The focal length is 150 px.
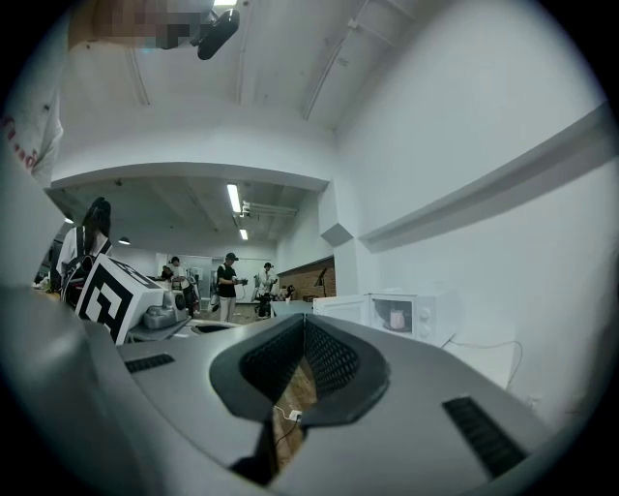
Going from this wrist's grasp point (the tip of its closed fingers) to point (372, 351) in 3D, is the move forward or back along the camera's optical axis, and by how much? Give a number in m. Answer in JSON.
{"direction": "back", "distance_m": 0.049}

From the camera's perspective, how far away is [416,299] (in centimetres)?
54.2

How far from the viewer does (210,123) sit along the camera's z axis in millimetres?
1230

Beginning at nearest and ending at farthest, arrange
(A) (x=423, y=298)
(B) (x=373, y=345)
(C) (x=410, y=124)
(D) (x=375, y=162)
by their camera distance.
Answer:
1. (B) (x=373, y=345)
2. (A) (x=423, y=298)
3. (C) (x=410, y=124)
4. (D) (x=375, y=162)

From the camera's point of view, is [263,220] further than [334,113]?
Yes

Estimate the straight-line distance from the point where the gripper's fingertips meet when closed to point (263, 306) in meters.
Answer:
4.401

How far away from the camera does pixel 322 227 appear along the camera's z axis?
1.630 meters

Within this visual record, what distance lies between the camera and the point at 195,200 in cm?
383.6

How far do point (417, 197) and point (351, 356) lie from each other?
100.4cm

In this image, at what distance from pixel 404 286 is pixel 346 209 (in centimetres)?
85.5

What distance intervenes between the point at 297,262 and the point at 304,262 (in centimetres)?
48.7

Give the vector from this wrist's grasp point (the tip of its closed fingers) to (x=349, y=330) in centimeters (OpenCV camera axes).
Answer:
(3.3, 0.2, -2.6)

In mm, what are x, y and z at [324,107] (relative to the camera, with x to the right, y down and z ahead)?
(214, -1789, 1514)

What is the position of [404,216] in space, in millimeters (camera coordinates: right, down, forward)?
(635, -171, 851)

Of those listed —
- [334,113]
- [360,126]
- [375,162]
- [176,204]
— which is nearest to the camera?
[375,162]

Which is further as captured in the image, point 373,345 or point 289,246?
point 289,246

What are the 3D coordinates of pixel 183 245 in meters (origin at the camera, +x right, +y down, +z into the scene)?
(-5.423, 0.134, 5.203)

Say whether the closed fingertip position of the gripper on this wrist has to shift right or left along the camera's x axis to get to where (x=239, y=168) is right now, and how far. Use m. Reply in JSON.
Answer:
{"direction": "left", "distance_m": 0.659}

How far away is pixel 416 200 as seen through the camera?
759mm

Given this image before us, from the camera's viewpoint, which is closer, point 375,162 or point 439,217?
point 439,217

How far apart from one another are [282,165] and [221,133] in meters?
0.815

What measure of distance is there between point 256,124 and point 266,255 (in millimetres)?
5313

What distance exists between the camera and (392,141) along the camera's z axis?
910 mm

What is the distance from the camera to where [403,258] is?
3.272ft

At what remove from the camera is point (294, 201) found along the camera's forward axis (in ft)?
12.530

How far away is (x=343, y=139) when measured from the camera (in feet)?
5.231

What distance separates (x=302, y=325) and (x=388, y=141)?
4.517 feet
